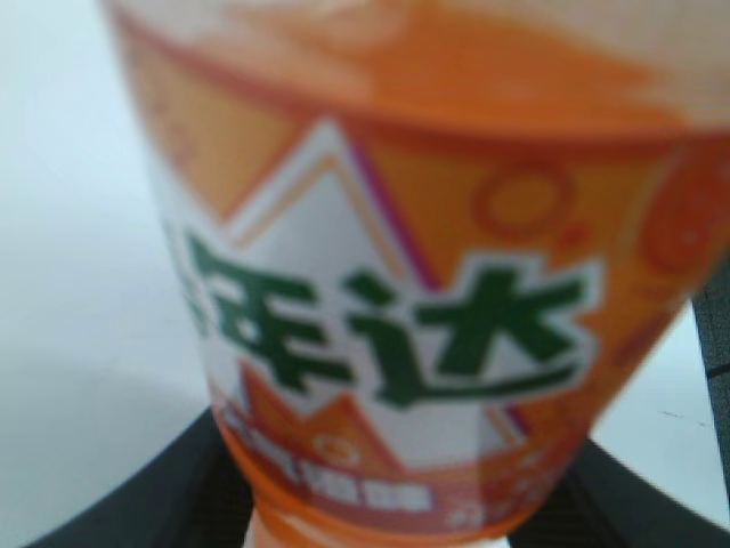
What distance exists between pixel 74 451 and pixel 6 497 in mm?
21

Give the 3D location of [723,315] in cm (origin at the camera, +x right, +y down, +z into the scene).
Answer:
(55.8, 9.4, 88.1)

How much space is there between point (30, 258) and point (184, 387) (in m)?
0.086

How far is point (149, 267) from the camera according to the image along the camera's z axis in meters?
0.216

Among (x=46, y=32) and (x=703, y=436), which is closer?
(x=703, y=436)

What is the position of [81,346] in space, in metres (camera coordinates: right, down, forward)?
(-0.097, 0.031, 0.194)

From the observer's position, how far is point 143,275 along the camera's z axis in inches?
8.42

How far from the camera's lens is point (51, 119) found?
0.259 metres

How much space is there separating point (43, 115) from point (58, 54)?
1.52 inches

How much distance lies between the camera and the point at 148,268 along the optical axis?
0.216 m

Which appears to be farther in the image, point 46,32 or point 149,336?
point 46,32

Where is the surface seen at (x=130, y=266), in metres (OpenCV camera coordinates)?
(-0.090, 0.004, 0.216)

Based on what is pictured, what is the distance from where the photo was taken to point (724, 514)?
168 mm

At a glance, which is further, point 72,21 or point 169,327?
point 72,21

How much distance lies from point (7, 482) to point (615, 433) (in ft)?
0.612

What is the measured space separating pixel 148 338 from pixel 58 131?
0.121 meters

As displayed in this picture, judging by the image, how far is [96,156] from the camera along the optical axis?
0.250 meters

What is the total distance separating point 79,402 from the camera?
182mm

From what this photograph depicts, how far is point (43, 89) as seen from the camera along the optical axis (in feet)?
0.876

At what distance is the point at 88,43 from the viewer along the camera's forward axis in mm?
283

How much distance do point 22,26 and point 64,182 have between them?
0.104m
